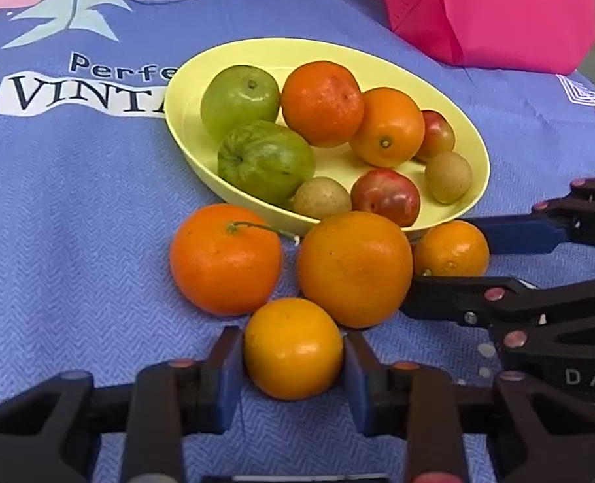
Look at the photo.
camera depth of the spot at (x=18, y=134) - 8.6 inches.
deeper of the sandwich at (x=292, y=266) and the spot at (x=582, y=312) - Sandwich not found.
yellow plate position in the image - (x=189, y=134)
